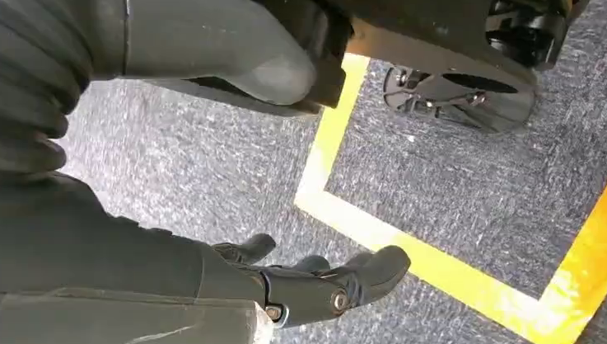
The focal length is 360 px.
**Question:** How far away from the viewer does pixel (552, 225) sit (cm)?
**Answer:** Around 19.0 centimetres

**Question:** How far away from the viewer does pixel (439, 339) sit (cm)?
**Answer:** Around 21.4 centimetres

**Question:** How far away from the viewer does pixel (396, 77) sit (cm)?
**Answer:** Around 25.4 centimetres

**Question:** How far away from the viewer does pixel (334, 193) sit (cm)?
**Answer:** Around 28.0 centimetres

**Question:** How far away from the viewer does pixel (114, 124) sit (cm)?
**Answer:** Around 49.5 centimetres

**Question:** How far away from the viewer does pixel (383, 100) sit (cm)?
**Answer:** Around 26.6 centimetres

